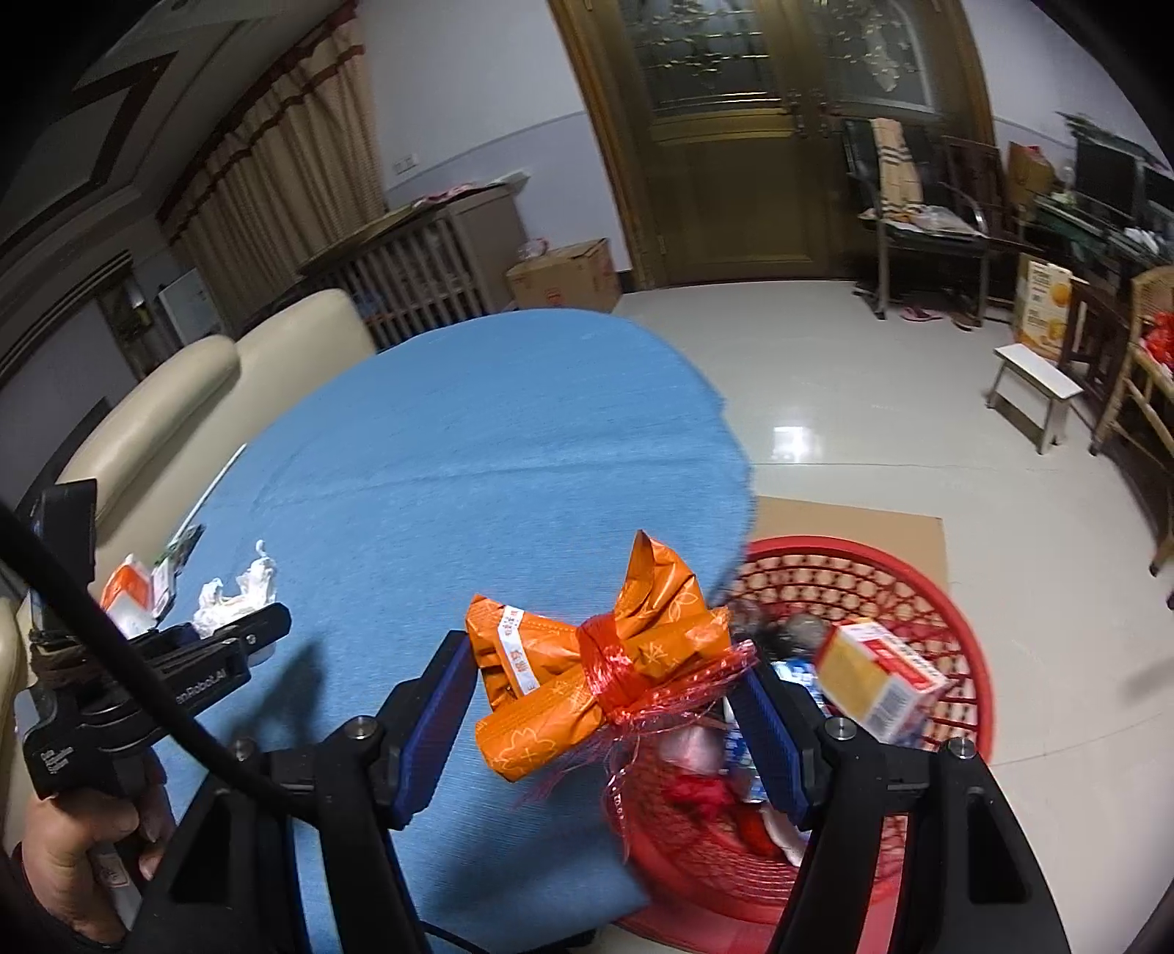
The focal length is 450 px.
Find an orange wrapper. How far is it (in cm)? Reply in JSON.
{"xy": [556, 680], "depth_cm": 10.1}
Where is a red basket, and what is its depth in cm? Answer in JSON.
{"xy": [698, 866], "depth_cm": 19.0}
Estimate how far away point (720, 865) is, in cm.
20.3
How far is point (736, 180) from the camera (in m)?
1.804
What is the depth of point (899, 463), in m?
1.030
